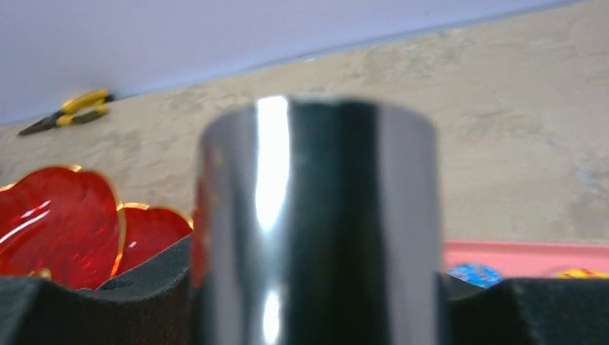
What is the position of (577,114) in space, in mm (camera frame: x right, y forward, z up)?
(286, 412, 61)

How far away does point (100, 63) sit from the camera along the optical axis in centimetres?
59.2

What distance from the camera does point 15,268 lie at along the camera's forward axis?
29.6 centimetres

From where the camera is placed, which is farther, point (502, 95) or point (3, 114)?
point (3, 114)

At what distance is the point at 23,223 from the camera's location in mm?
320

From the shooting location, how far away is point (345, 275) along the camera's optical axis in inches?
2.49

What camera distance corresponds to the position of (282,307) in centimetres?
6.2

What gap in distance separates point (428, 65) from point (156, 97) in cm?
39.9

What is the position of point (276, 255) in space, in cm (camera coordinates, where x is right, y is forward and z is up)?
(-0.5, 6.5, -1.4)

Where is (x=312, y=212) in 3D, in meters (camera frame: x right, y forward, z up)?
(0.001, 0.067, -0.007)

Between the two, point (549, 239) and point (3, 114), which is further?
point (3, 114)

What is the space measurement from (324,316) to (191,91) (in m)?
0.566

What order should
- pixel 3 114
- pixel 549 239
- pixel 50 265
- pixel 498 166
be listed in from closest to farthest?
1. pixel 50 265
2. pixel 549 239
3. pixel 498 166
4. pixel 3 114

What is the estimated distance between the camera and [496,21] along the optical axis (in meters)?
0.518

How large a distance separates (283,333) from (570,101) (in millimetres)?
475

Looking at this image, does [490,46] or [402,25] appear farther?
[402,25]

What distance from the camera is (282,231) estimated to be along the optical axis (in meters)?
0.066

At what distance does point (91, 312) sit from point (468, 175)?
406 mm

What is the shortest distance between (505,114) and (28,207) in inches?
19.00

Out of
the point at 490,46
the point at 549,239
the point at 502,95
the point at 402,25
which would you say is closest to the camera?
the point at 549,239

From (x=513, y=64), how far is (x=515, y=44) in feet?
0.123

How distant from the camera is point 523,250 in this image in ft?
1.119

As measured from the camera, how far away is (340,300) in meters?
0.062
